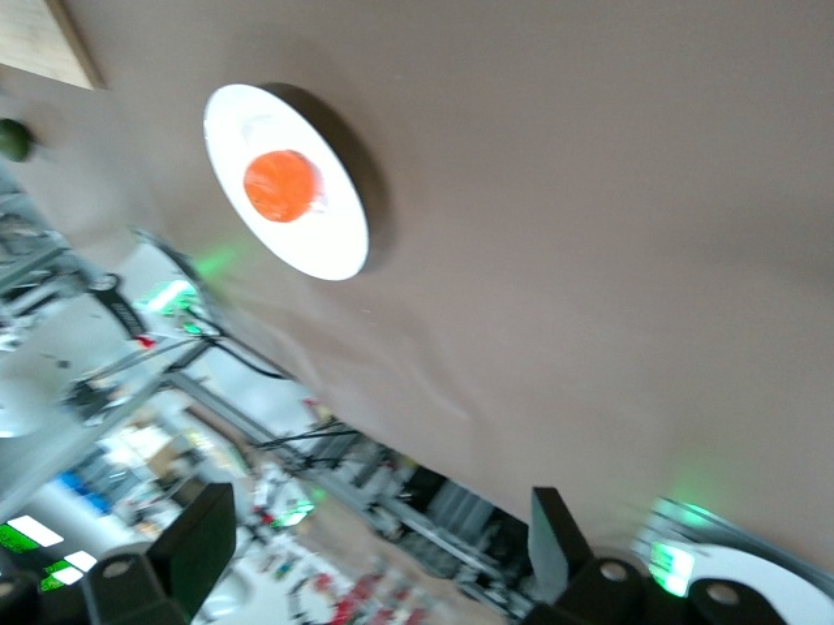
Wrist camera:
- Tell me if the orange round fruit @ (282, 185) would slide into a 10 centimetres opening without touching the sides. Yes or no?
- Yes.
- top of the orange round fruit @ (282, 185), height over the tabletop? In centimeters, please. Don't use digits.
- Six centimetres.
